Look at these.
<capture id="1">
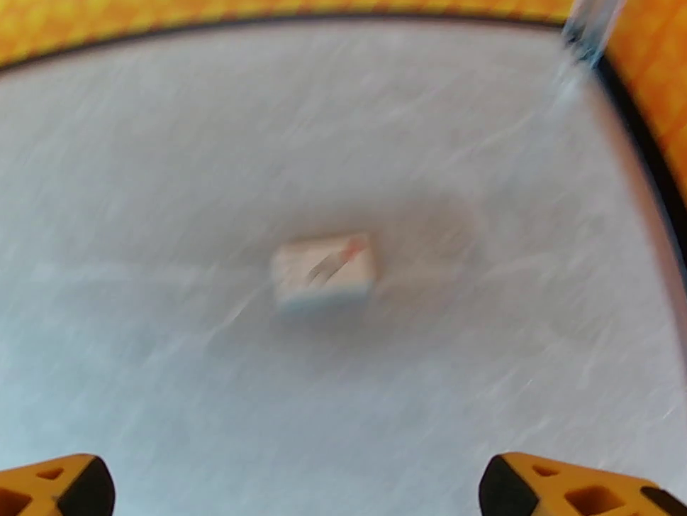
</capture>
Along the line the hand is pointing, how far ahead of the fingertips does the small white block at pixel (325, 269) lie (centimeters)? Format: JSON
{"answer_cm": 18.1}
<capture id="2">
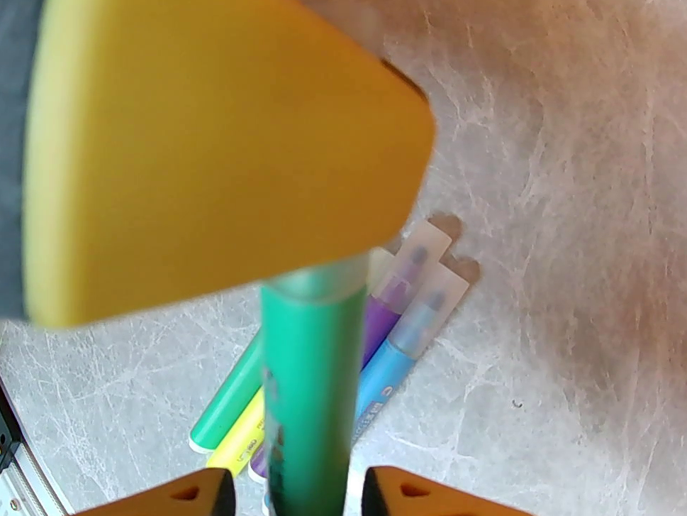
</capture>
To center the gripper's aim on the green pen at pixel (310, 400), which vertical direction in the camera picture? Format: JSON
{"answer": "up"}
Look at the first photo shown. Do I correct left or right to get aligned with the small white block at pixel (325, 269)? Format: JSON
{"answer": "right"}
